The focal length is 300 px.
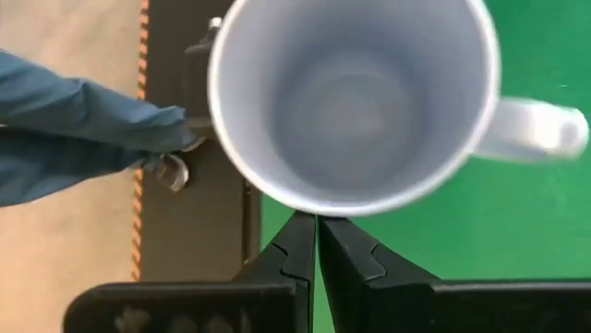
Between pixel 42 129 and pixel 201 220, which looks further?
pixel 201 220

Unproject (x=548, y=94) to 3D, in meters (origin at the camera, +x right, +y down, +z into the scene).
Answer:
(0.136, -0.039, 0.159)

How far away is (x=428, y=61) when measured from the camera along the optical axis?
0.366 ft

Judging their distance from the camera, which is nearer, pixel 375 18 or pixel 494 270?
pixel 375 18

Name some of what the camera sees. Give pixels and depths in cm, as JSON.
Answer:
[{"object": "handle", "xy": [535, 129], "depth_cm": 9.0}]

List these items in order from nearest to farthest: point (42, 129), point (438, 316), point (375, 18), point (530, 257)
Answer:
point (438, 316), point (375, 18), point (530, 257), point (42, 129)

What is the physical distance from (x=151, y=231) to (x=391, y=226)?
3.931 feet

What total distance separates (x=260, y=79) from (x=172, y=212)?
115.3cm

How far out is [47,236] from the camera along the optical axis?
1335 millimetres

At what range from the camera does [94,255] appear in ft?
4.152

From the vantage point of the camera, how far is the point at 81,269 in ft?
4.191

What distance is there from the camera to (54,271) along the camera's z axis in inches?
51.70

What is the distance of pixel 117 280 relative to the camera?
4.034ft

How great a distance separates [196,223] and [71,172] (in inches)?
17.30

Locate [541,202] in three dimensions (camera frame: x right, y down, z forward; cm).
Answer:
(13.0, 1.8, 15.7)

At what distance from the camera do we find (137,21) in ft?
4.019

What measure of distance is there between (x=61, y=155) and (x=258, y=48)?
0.904 meters

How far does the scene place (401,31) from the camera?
11.3 centimetres
